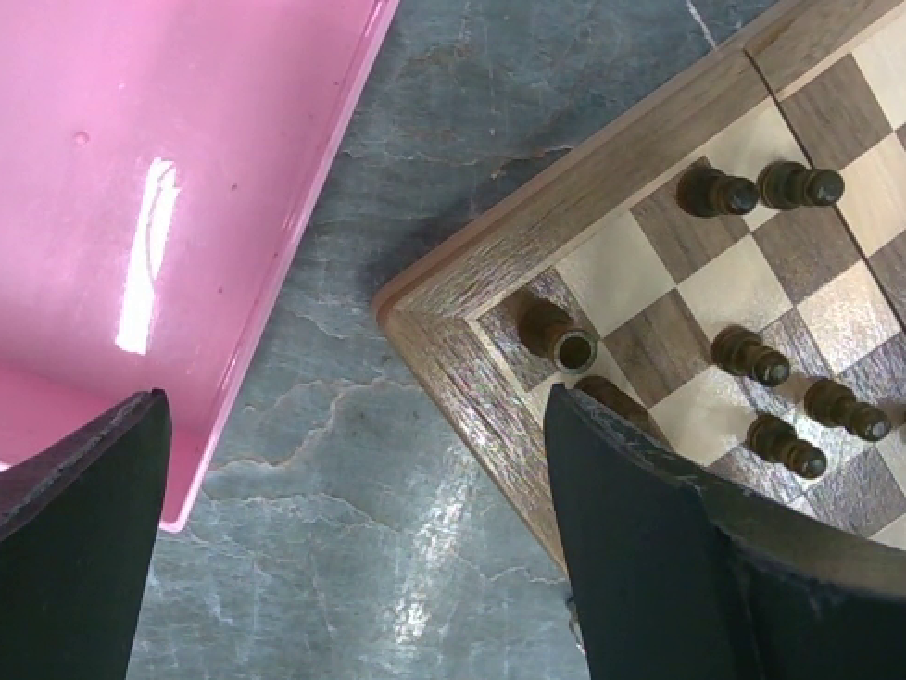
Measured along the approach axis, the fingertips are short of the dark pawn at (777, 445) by 2.1 inches.
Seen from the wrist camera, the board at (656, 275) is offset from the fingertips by 3.8 inches right.
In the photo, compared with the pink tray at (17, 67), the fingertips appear lower.
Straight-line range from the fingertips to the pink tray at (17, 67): 6.9 inches.
